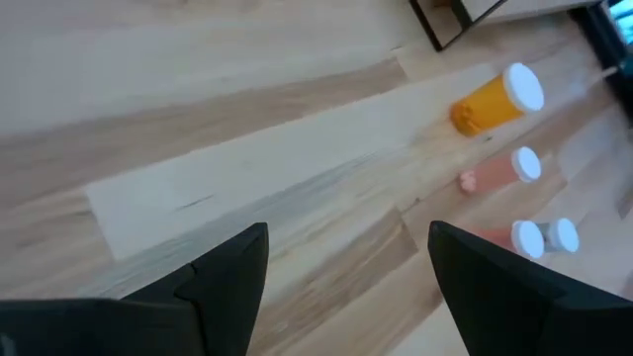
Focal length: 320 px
Find the depth of the orange bottle at pixel 498,99. Round it.
11 inches

What's the z-distance of the point at 543,32 from the camera? Round it.
19 inches

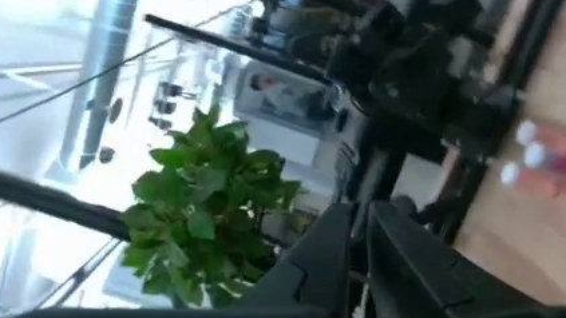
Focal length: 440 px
Find the depth of the table vials at pixel 541,165. Round it.
18 inches

What's the z-distance of the point at 238,243 from the camera? Round it.
22 inches

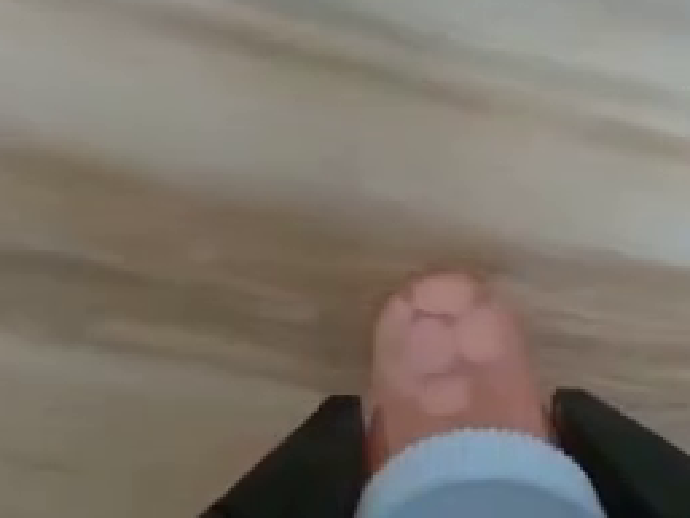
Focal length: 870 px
Find the depth of the point at 667,245. Round it.
5 inches

What's the z-distance of the point at 323,500 from the camera? Round it.
3 inches

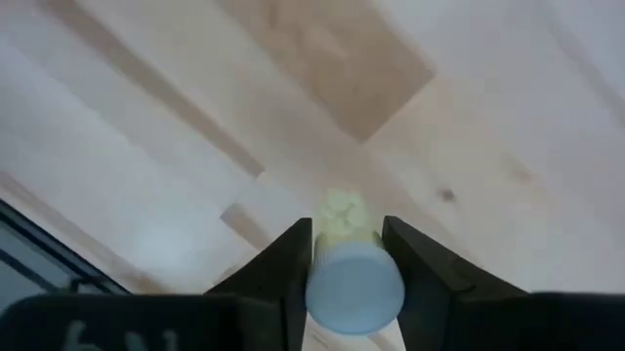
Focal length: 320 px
Find the depth of the point at 610,118. Round it.
5 inches

What's the z-distance of the white cap at pixel 354,283 from the camera? Round it.
3 inches

